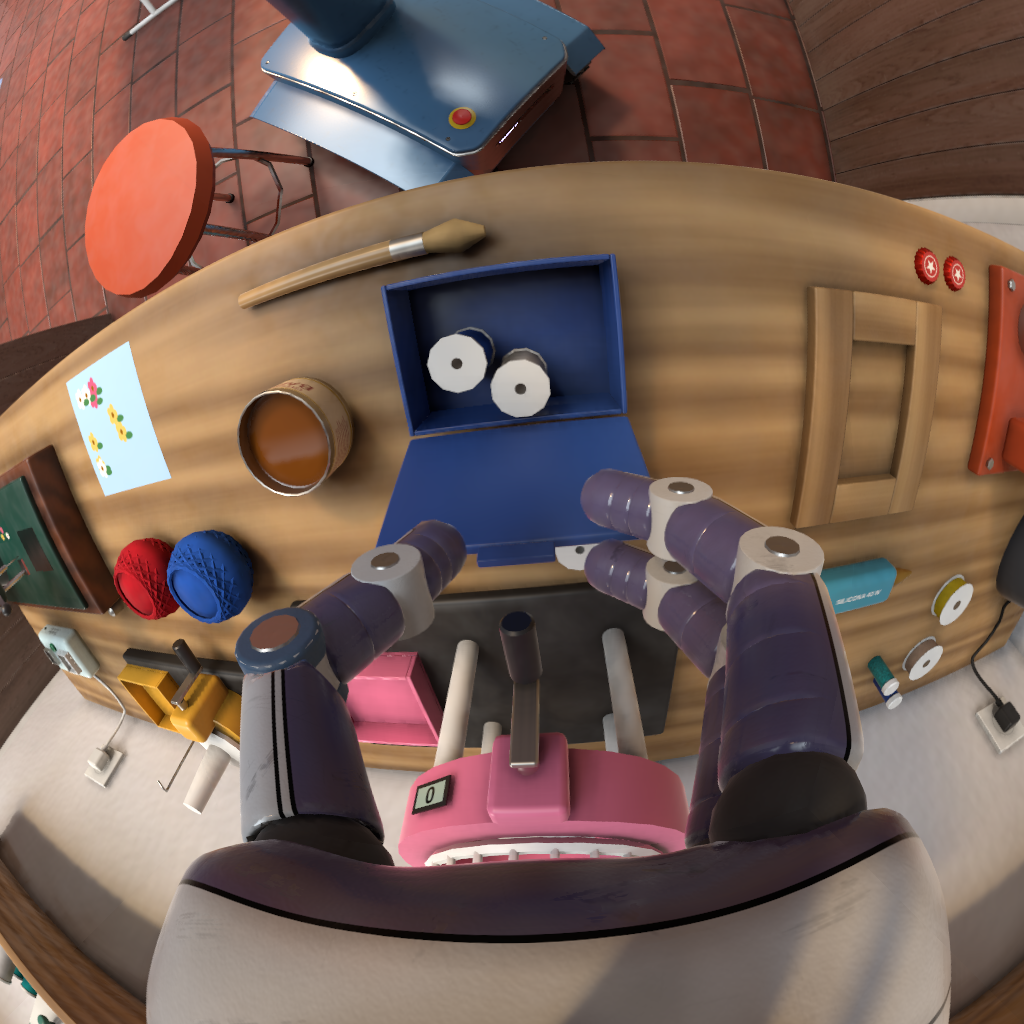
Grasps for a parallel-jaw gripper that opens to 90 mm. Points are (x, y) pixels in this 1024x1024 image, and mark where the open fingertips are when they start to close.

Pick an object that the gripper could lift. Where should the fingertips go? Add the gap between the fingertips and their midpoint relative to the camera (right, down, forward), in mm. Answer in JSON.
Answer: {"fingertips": [[791, 413], [850, 411]], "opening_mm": 56, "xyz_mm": [223, -71, 252]}

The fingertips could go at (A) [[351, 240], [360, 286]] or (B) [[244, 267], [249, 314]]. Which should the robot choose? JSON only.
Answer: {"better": "A", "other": "off_balance"}

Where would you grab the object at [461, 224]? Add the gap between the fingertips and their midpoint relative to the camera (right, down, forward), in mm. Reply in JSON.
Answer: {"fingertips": [[346, 238], [355, 291]], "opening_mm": 35, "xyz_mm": [-99, -152, 226]}

